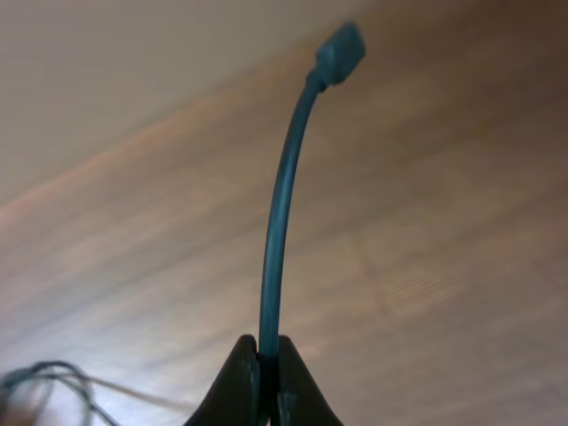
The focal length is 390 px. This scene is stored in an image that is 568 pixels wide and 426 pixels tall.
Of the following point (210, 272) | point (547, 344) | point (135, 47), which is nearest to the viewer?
point (547, 344)

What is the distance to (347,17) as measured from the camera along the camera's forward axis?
53.2 cm

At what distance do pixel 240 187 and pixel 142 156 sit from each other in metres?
0.168

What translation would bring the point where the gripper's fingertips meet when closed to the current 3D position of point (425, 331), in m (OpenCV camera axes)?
(0.130, 0.071, 0.251)

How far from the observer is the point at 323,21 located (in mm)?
526

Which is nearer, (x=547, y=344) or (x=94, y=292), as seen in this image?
(x=547, y=344)

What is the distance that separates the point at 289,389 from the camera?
0.213 feet

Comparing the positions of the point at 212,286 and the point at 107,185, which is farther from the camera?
the point at 107,185

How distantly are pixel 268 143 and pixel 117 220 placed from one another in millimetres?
221

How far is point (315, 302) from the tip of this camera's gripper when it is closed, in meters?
0.294

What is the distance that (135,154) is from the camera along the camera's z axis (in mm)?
536

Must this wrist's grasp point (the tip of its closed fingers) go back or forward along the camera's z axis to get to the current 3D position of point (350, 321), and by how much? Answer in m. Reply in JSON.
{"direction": "forward", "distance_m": 0.271}

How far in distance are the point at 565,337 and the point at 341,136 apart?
11.20 inches

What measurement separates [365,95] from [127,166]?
33.5 cm

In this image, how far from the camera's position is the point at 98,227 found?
49.7 cm

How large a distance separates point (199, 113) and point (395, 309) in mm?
366

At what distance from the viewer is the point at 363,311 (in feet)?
1.201

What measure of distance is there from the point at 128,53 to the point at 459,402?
1.643ft

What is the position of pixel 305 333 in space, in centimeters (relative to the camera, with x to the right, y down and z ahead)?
(2.1, 11.6, 37.2)

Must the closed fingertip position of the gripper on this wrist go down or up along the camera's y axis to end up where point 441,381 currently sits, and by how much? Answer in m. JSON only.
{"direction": "down", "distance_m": 0.107}

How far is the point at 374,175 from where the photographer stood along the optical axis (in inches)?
16.68

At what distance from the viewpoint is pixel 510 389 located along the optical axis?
1.026 ft

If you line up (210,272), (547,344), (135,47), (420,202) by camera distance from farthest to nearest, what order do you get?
(135,47)
(210,272)
(420,202)
(547,344)

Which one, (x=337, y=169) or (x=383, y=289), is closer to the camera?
(x=383, y=289)

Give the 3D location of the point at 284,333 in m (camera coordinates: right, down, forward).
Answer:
(0.000, 0.118, 0.377)

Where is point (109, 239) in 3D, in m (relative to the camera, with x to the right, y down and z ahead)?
(-0.225, 0.034, 0.484)

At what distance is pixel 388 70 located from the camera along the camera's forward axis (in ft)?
1.575
